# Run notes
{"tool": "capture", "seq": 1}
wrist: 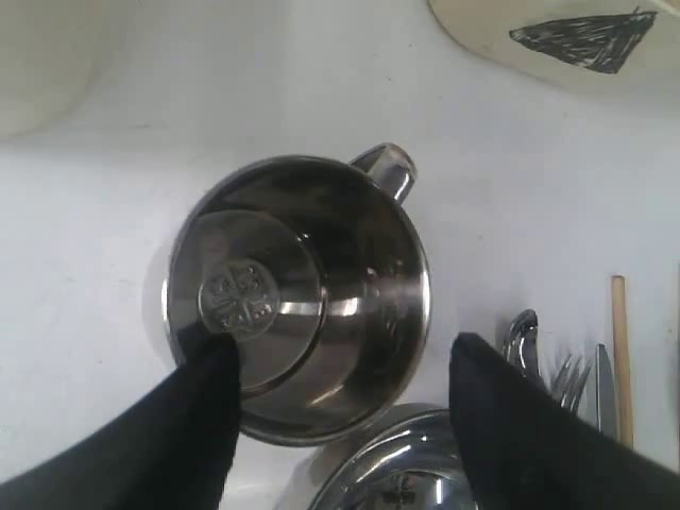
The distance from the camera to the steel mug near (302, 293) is 22.9 centimetres.
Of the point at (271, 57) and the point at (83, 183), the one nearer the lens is the point at (83, 183).
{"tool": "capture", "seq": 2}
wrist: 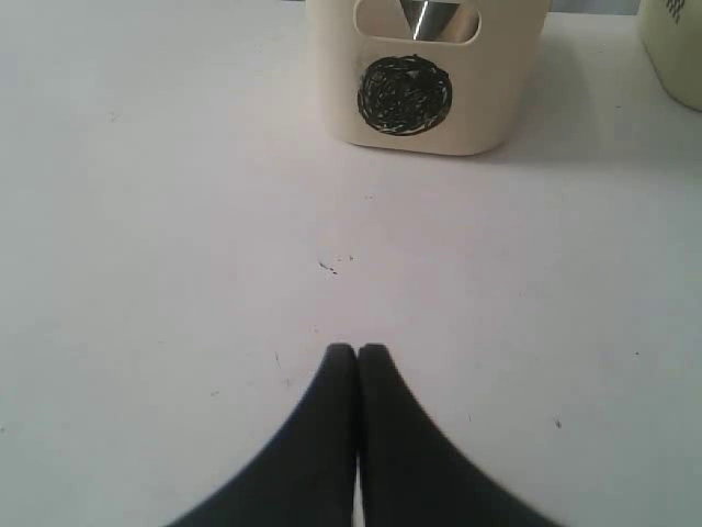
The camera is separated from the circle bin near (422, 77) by 36.8 centimetres.
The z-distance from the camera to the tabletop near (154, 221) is 36.5 centimetres.
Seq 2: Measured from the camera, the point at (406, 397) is 9.1 centimetres away.
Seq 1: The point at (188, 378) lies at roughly 9.3 centimetres from the camera.
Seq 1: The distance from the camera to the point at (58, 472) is 6.7 centimetres.
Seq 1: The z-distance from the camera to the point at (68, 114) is 21.0 centimetres.
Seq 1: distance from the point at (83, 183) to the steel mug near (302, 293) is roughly 9.9 centimetres
